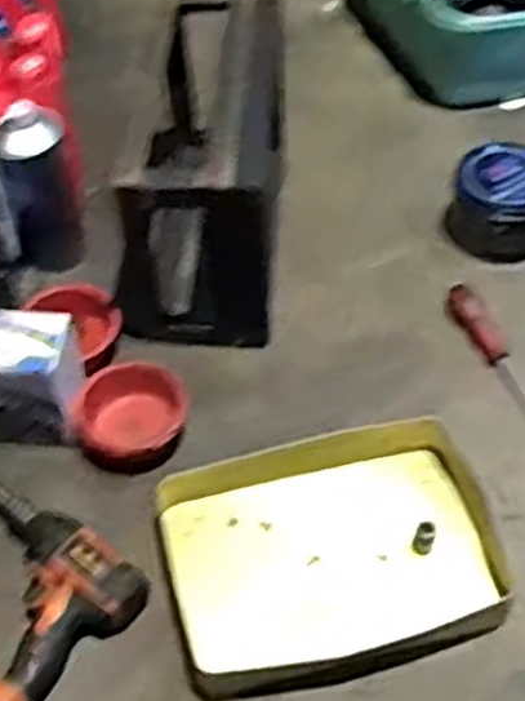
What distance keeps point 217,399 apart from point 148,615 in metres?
0.273

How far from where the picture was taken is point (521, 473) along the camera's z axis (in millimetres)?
1021

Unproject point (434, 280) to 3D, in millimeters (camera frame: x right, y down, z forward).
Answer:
(218, -89, 1221)

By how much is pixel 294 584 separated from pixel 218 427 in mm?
212

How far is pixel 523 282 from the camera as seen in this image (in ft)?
4.027

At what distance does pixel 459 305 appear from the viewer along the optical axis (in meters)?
1.161

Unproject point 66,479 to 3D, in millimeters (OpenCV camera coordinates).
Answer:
(-219, 144, 1042)

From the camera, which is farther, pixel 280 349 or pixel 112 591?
pixel 280 349

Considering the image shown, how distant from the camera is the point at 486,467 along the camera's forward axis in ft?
3.363

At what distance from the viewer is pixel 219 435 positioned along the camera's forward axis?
1.065 m

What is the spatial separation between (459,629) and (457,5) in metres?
0.841

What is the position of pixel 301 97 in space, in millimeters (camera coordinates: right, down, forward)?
(55, -362, 1363)

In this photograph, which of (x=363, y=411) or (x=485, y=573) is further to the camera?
(x=363, y=411)

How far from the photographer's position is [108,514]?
1.034m

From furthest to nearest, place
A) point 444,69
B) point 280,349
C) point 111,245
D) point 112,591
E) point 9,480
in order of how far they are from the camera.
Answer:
point 444,69
point 111,245
point 280,349
point 9,480
point 112,591

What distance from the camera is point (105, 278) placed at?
4.191 ft

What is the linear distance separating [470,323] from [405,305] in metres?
0.090

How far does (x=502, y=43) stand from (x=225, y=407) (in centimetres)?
68.6

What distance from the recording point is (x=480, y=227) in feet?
4.027

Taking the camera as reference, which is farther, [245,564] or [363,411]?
[363,411]

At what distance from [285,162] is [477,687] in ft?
2.414

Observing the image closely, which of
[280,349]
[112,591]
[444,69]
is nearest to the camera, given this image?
[112,591]

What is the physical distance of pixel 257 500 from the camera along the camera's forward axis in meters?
1.014
